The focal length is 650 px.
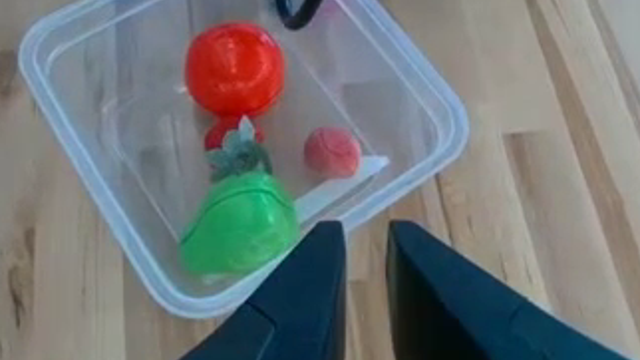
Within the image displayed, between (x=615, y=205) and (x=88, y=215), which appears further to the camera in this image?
(x=615, y=205)

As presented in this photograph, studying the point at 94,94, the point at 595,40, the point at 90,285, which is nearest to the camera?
the point at 90,285

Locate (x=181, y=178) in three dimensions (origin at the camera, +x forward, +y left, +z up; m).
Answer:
(0.355, 0.077, 0.001)

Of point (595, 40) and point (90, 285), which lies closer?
point (90, 285)

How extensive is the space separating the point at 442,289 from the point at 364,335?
0.872 feet

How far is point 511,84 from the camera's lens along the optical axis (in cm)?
40.4

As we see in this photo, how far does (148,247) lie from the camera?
340mm

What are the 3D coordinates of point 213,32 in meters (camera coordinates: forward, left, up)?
(0.342, 0.057, 0.079)

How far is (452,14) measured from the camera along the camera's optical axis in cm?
41.6

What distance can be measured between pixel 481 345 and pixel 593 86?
387 millimetres

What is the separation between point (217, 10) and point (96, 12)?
0.074m

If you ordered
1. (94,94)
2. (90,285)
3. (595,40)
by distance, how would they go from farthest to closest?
(595,40) → (94,94) → (90,285)

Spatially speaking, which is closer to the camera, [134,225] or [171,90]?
[134,225]

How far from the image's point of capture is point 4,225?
0.333m

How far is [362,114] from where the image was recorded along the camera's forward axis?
38.3 centimetres

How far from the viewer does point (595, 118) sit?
15.84 inches

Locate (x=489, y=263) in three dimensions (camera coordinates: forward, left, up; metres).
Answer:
(0.361, -0.093, -0.045)

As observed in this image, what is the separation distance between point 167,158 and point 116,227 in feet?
0.161

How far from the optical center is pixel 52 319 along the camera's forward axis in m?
0.321

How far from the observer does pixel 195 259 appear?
32.6cm

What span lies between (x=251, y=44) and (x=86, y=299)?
0.510ft

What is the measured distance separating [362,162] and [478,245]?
7.9 centimetres

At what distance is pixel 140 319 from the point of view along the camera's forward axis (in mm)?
326
